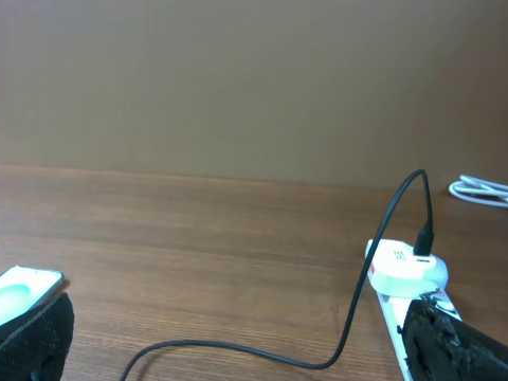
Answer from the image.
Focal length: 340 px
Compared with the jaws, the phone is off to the left.
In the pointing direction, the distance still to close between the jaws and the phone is 21 centimeters.
